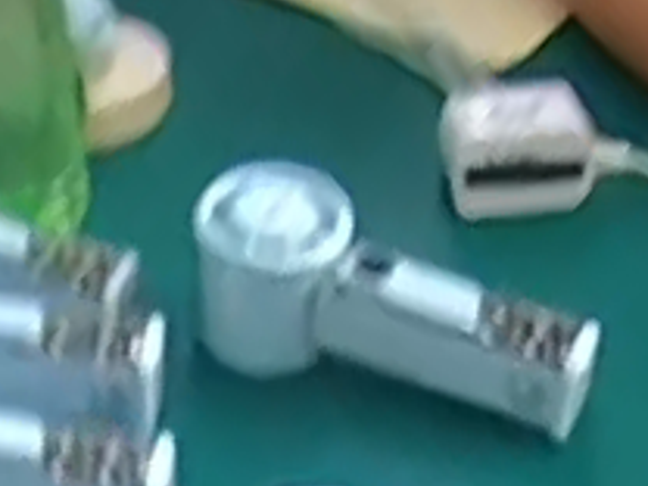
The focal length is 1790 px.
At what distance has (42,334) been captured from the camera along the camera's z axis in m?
0.633

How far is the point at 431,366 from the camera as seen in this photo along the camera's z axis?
2.135ft

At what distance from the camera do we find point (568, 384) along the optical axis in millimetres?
620

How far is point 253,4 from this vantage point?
0.882m

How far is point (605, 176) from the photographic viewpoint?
2.473 feet

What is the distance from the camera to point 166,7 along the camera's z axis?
892 millimetres

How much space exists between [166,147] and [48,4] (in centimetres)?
14.5

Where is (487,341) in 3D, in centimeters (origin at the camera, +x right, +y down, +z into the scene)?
(5.8, 3.5, 63.5)

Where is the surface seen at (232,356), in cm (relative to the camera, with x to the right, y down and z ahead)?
(-3.5, 4.3, 67.4)

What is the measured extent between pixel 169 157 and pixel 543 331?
233mm

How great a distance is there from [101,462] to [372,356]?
0.395ft

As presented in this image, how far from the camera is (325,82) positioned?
833 millimetres

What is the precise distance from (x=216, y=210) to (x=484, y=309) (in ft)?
0.339

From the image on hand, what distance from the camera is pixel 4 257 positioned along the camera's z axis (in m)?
0.669

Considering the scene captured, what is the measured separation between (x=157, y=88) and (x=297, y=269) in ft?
0.643

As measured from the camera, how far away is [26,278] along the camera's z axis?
2.185 feet

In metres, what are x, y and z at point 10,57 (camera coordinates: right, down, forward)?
(-0.119, -0.070, 0.684)
